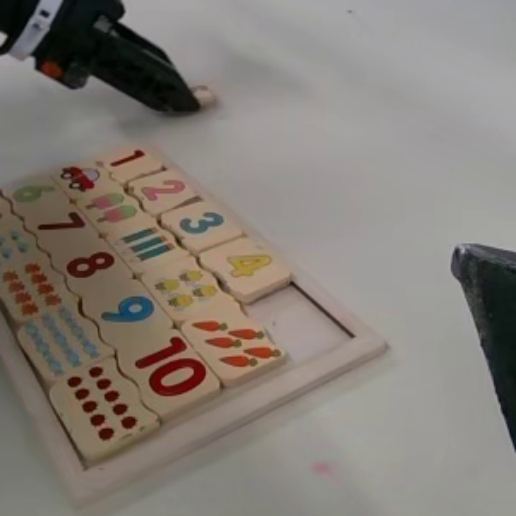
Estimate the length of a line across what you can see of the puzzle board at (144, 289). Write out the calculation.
Real size ≈ 12.4 cm
Endpoints: (3, 362), (253, 233)
Apparent size = sqrt((253 - 3)^2 + (362 - 233)^2) = 281 px
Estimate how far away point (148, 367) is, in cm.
24.5
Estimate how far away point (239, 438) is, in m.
0.222
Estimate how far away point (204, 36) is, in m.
0.535
